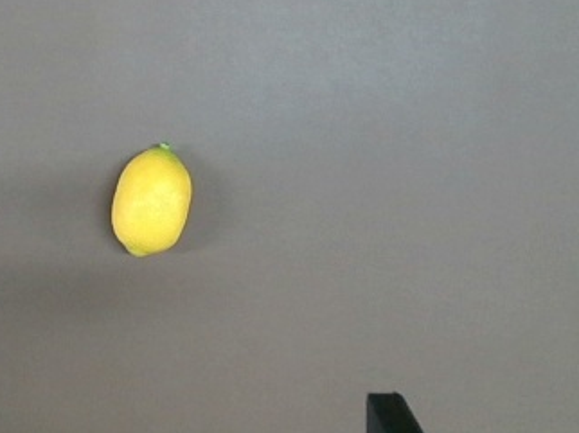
1. Before grasping the lemon seen at (155,189), does the gripper need to go left? Answer in JSON.
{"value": true}
2. If the gripper moves 300 mm in the direction it points, is it still short of the lemon seen at (155,189), or not? Answer in JSON.
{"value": true}
